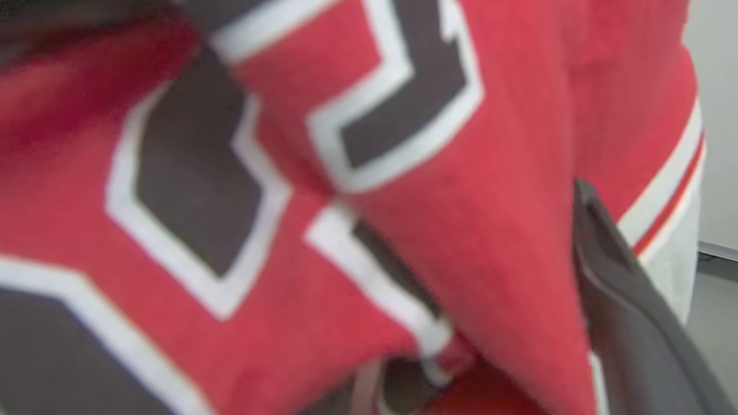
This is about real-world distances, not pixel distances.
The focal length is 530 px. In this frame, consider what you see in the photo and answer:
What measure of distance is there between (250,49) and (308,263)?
0.071ft

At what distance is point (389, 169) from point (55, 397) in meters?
0.035

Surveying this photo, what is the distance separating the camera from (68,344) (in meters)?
0.052

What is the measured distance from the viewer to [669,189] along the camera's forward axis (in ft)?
0.358

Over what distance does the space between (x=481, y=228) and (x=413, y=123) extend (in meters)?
0.013

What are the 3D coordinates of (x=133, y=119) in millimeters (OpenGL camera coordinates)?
(-23, 9, -58)

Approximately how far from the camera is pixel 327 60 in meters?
0.048

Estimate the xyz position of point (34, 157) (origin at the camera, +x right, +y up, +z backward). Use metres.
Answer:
(-0.031, 0.005, -0.056)

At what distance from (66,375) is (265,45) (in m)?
0.034

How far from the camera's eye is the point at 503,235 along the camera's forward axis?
0.183 ft

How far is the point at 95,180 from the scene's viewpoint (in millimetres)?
56

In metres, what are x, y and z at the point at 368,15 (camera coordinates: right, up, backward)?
(0.000, 0.018, -0.049)

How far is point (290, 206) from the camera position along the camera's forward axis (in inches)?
2.22

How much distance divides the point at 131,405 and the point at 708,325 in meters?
0.766

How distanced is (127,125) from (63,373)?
0.023 m

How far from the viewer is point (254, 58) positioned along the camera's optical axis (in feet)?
0.158

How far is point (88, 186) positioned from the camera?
0.182 ft

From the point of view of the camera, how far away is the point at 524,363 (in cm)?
6.0
